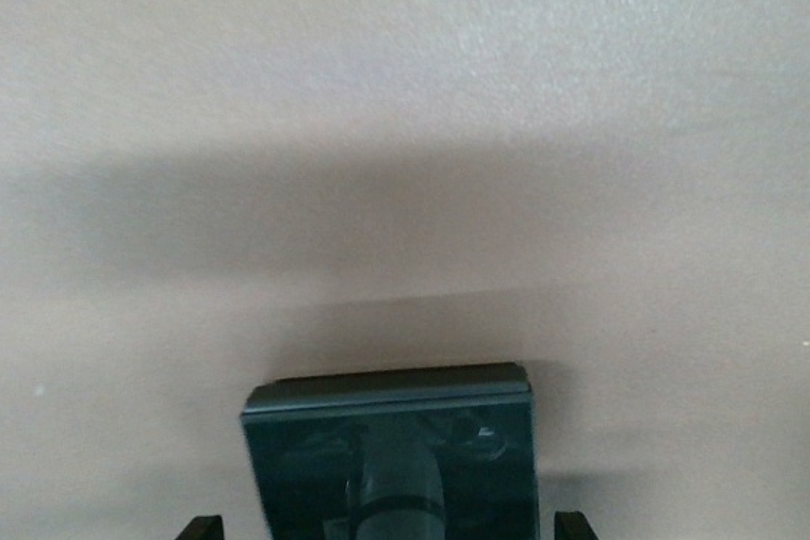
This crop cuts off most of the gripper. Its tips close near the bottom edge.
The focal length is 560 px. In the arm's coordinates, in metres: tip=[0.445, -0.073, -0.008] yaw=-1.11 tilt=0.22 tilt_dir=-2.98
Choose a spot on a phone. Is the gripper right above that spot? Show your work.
Phone: at (394, 521)
Going straight down, the gripper lands at: (390, 524)
Error right in the picture ~ 0.004 m
Error up in the picture ~ 0.015 m
Picture right, in the arm's axes = (cos(yaw), sin(yaw)) = (cos(-1.11), sin(-1.11)) = (0.445, -0.896)
Picture up, in the arm's axes = (-sin(yaw), cos(yaw)) = (0.896, 0.445)
Move = error right * picture right + error up * picture up = 0.004 * (0.445, -0.896) + 0.015 * (0.896, 0.445) = (0.015, 0.003) m
Goal = tip + move = (0.445, -0.073) + (0.015, 0.003) = (0.460, -0.070) m
Distance to move = sqrt(0.015**2 + 0.003**2) = 0.015 m
Lined up (within 0.02 m)? 0.015 < 0.02, so yes
